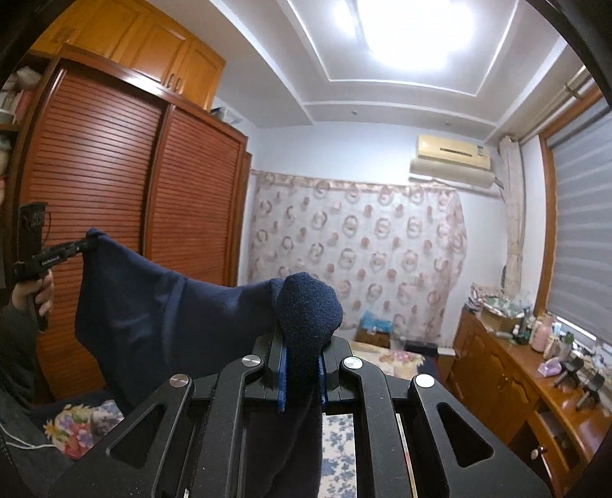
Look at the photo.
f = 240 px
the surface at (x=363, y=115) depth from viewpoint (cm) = 202
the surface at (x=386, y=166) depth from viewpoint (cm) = 210
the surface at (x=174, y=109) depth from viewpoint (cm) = 92
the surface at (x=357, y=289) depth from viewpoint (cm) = 226
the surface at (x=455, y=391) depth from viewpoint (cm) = 150
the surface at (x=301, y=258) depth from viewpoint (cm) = 244
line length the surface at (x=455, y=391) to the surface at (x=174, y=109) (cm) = 288
